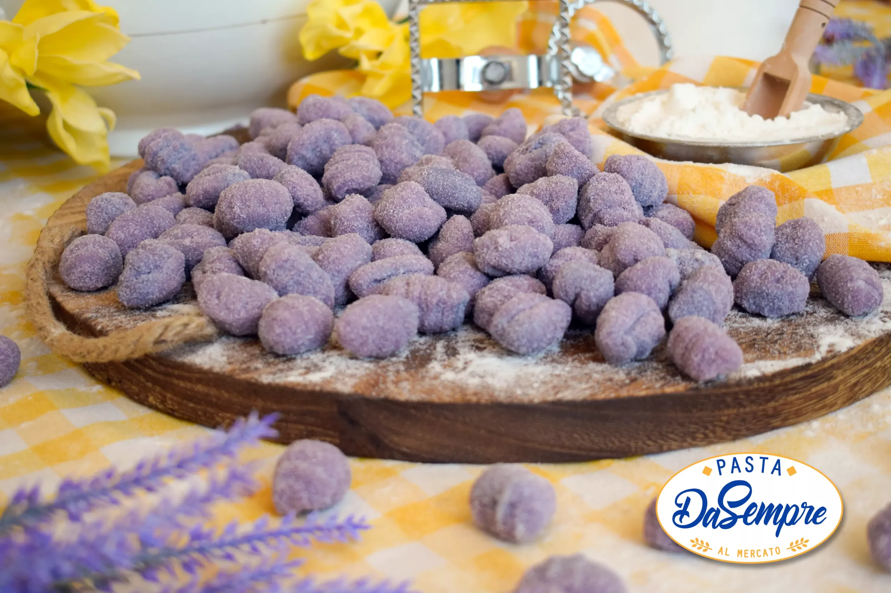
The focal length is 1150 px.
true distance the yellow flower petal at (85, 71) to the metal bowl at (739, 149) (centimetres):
29.3
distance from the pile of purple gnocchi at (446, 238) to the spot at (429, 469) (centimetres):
9.3
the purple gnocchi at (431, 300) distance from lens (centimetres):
37.3
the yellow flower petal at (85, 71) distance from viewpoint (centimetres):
52.5
